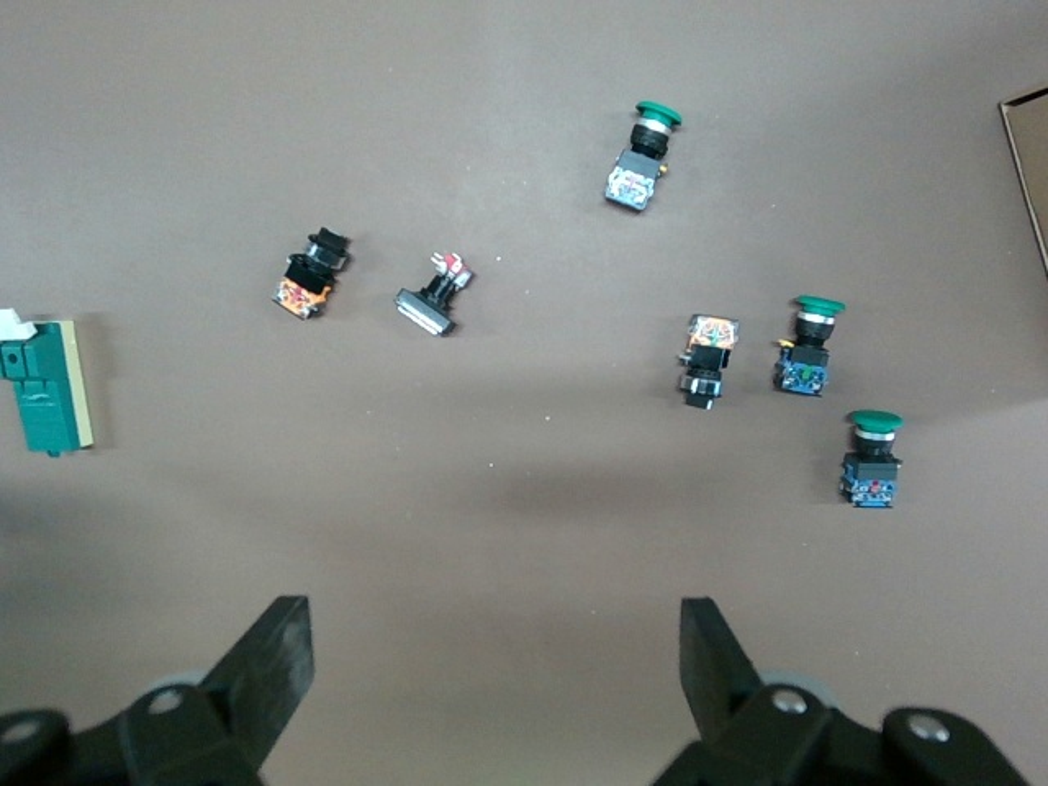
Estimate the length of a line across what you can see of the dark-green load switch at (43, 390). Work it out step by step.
True span ~ 12.2 cm
Edge pixels: (32, 323), (55, 455)
Span in the image = sqrt((55 - 32)**2 + (455 - 323)**2) = 134 px
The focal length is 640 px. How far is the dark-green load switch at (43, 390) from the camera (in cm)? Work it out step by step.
Depth = focal length * true span / span in the image = 640 * 12.2 / 134 = 58.3 cm
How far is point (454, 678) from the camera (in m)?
0.62
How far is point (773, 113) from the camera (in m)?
0.50
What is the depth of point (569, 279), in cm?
53.8
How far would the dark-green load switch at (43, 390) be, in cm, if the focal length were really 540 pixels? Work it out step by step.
Depth = focal length * true span / span in the image = 540 * 12.2 / 134 = 49.2 cm
